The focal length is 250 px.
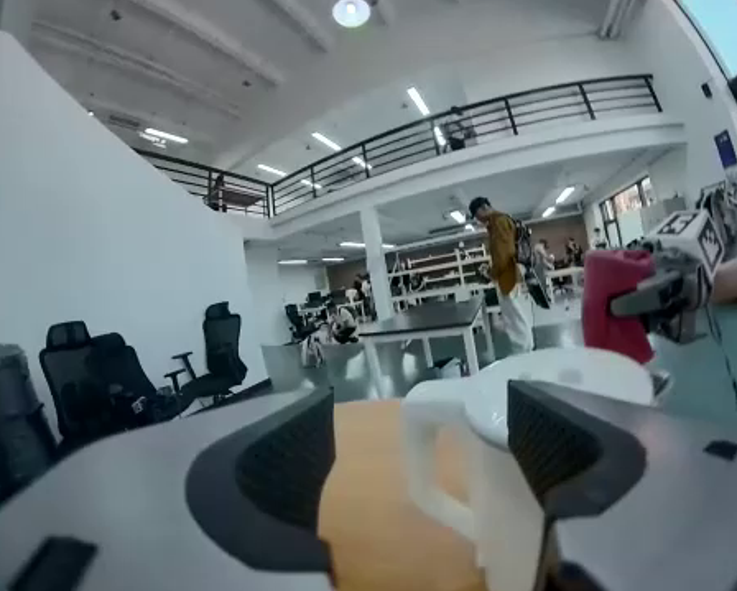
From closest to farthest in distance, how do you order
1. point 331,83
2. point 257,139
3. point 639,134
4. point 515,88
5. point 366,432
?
point 366,432 → point 639,134 → point 515,88 → point 331,83 → point 257,139

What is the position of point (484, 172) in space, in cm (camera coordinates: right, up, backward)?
(166.3, 182.4, -309.9)

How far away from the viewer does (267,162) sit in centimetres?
724.9

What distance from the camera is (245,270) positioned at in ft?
10.632

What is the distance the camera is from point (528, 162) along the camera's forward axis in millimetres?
2729

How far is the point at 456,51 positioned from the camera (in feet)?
10.520

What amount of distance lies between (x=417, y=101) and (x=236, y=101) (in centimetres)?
468.4

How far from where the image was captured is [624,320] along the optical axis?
164 millimetres

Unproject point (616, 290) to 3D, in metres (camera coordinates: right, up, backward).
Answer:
(0.226, -0.002, -0.161)

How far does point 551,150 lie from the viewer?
2.515 meters

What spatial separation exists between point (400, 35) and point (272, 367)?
6.699 m

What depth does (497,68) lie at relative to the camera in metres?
3.013

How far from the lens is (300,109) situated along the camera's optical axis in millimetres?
4991

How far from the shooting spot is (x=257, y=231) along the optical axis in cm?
517.1

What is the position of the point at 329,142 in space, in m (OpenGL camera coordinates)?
(-1.335, 4.560, -6.788)

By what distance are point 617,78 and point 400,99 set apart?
4.952 m

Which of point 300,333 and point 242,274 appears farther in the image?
point 300,333

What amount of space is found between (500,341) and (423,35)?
585.5 cm

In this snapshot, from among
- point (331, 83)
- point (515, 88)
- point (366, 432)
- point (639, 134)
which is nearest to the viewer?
point (366, 432)

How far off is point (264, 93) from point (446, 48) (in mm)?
4543

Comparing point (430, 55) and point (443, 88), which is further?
point (443, 88)

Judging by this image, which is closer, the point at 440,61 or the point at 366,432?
the point at 366,432

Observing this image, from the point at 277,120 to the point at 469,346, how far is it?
6.724 meters
